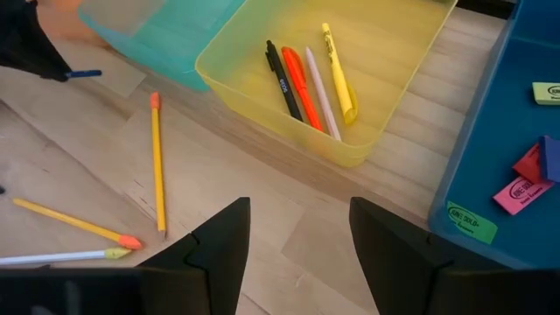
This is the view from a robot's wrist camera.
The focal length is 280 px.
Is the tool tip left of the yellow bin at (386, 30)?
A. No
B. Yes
B.
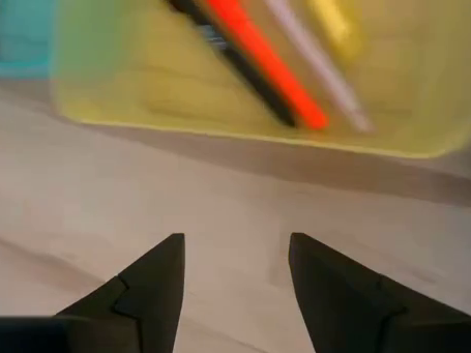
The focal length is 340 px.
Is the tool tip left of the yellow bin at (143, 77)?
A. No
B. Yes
A.
